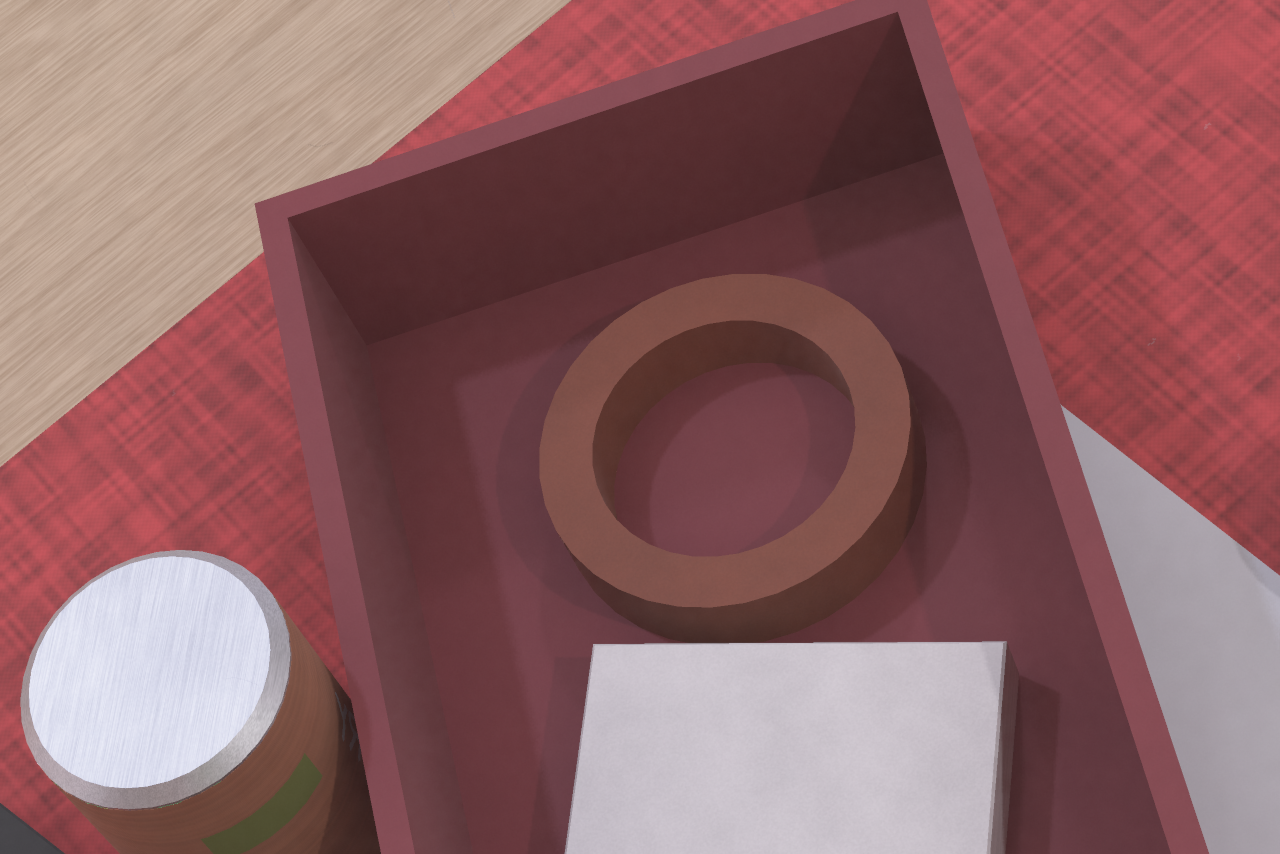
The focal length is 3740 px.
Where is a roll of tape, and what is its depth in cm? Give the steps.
Location: (681, 353)
Edge pixels: (564, 544), (903, 375)
Size in pixels = sqrt((903 - 564)^2 + (544 - 375)^2) = 379 px
True size: about 10.6 cm
Distance = focal length * true size / size in pixels = 3740 * 10.6 / 379 = 104.6 cm
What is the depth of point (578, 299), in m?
1.12
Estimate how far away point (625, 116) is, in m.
1.06
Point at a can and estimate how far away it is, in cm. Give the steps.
Location: (195, 716)
Edge pixels: (21, 702), (351, 702)
Size in pixels = 351 - 21 = 330 px
True size: about 9.0 cm
Distance = focal length * true size / size in pixels = 3740 * 9.0 / 330 = 102.0 cm
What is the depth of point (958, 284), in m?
1.08
